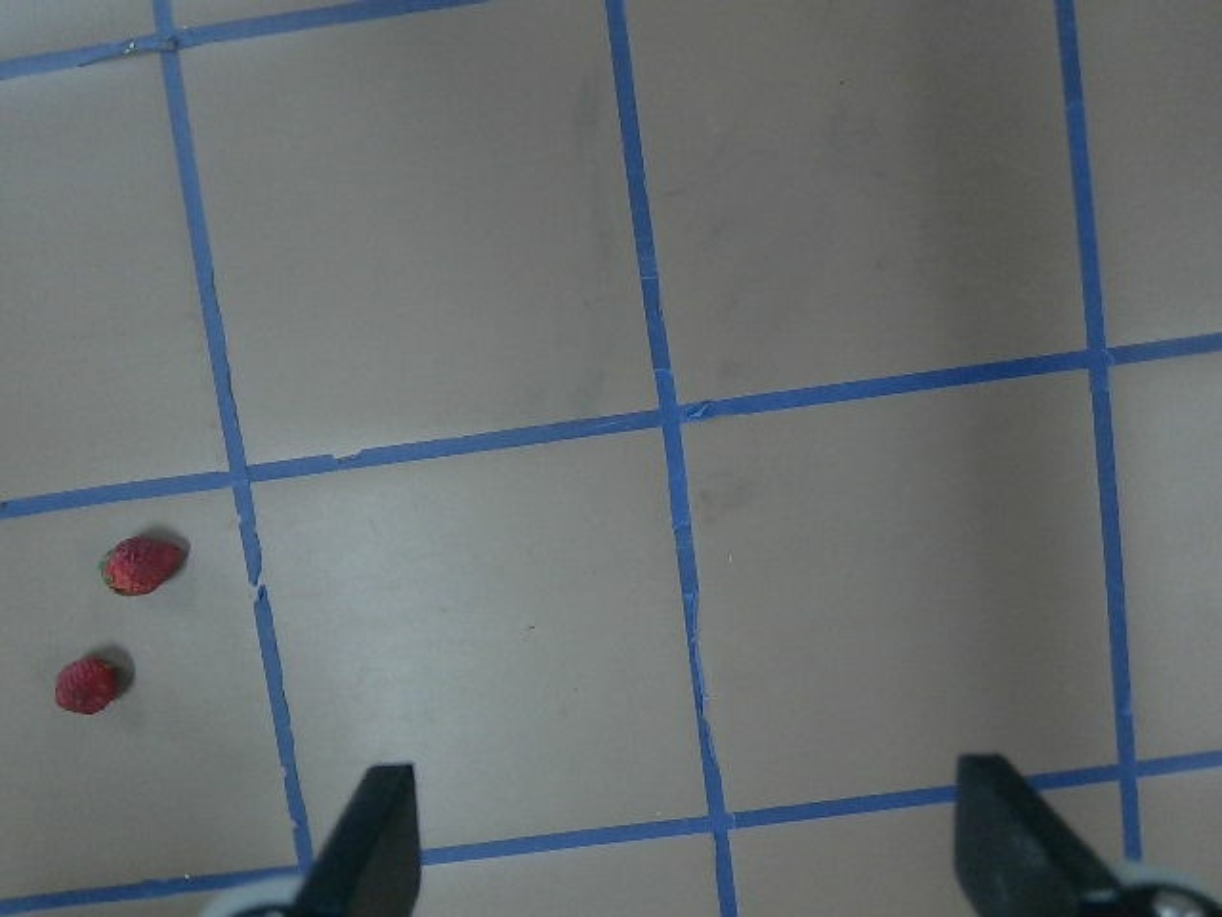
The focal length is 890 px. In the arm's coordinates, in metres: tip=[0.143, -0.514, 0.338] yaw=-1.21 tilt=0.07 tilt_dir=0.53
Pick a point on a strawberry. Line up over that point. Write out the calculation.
Strawberry: pixel (142, 562)
Spot straight below the gripper: (649, 542)
Offset right in the picture ≈ -0.276 m
Offset up in the picture ≈ -0.003 m
Picture right, in the arm's axes = (cos(yaw), sin(yaw)) = (cos(-1.21), sin(-1.21)) = (0.353, -0.936)
Picture up, in the arm's axes = (-sin(yaw), cos(yaw)) = (0.936, 0.353)
Move = offset right × picture right + offset up × picture up = -0.276 × (0.353, -0.936) + (-0.003) × (0.936, 0.353) = (-0.100, 0.257) m
New position = tip + move = (0.143, -0.514) + (-0.100, 0.257) = (0.043, -0.257) m
Length of the move = √((-0.100)² + 0.257²) = 0.276 m
Lined up before the move (within 0.02 m)? 0.276 ≥ 0.02, so no
